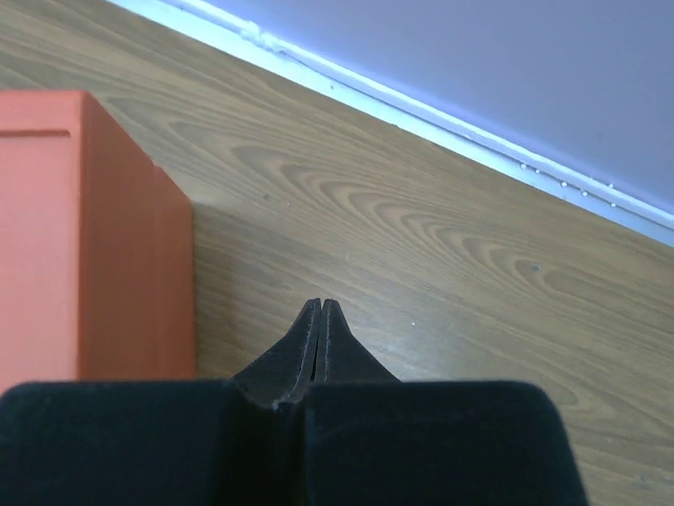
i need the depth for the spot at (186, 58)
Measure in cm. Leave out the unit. 29.0
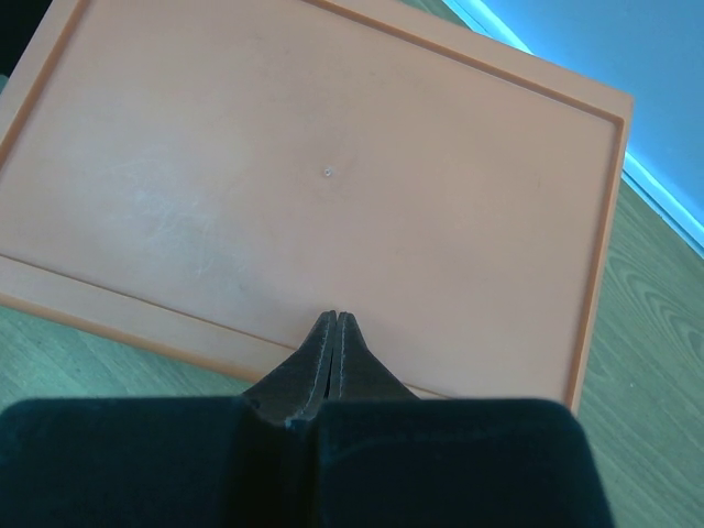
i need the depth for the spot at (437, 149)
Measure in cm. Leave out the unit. 16.7
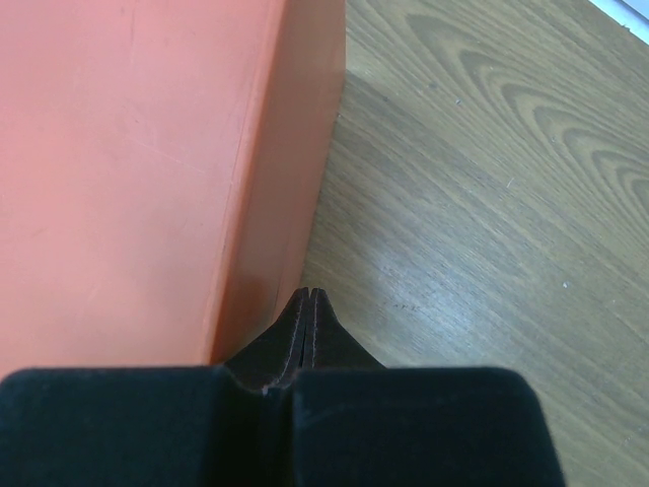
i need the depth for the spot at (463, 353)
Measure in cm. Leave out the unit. 22.4
